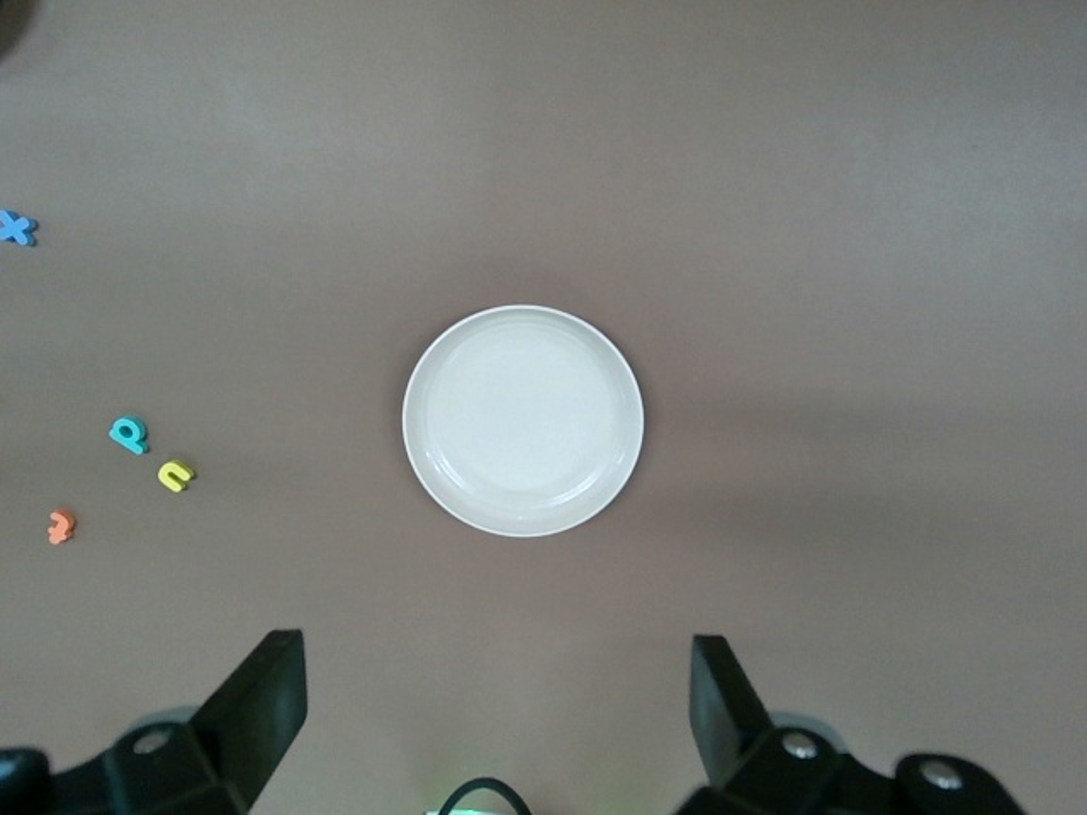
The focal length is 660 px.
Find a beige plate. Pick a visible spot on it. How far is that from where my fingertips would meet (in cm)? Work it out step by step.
Where the fingertips would meet: pixel (504, 649), depth ~ 16.4 cm
Beige plate: pixel (523, 421), depth ~ 56.3 cm
Forward = object depth - fingertip depth = 56.3 - 16.4 = 39.9 cm
Right of the fingertips ~ -0.9 cm
Down from the fingertips ~ -5.0 cm
Straight-line distance = sqrt(forward**2 + right**2 + down**2) = sqrt(39.9**2 + (-0.9)**2 + (-5.0)**2) = 40.2 cm
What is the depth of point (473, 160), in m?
0.516
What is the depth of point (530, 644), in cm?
62.1
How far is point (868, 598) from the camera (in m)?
0.602
